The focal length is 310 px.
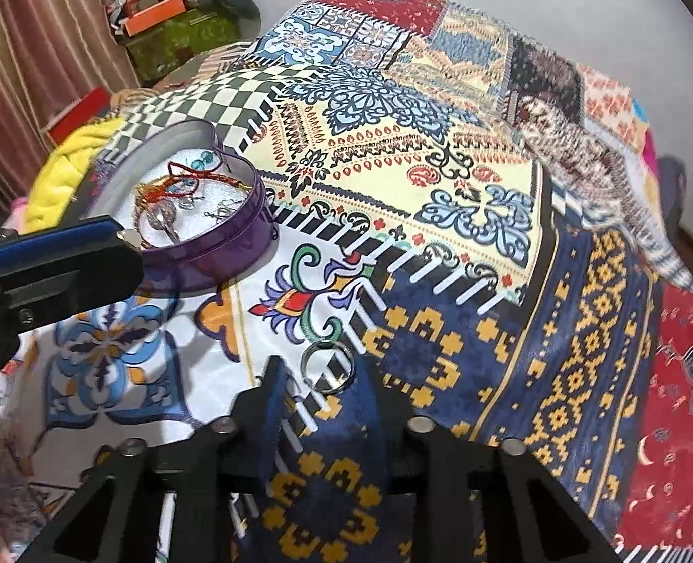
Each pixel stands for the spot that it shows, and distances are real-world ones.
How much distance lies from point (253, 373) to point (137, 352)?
0.183 ft

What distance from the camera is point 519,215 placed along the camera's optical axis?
0.121 metres

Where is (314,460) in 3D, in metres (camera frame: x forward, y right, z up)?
(0.097, -0.010, -0.064)

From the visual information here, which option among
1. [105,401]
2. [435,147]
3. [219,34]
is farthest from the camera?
[219,34]

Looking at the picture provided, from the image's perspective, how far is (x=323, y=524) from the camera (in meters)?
0.082

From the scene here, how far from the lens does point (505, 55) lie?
0.355 metres

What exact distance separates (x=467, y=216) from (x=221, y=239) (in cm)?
10.3

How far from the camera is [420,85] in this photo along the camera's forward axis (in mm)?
241

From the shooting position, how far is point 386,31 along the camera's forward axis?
1.276ft

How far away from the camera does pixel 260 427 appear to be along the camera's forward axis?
0.076m

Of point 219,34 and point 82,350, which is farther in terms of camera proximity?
point 219,34

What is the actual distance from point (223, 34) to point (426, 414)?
1.736 m

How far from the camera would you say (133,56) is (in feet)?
3.193

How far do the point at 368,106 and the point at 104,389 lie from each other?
202 millimetres

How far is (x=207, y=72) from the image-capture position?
71.2cm

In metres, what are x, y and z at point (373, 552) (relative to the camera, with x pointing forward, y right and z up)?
(0.074, 0.012, -0.091)

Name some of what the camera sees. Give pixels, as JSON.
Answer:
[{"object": "silver ring", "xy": [327, 366]}, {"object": "curtain", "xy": [25, 49]}]

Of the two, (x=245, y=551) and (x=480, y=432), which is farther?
(x=480, y=432)
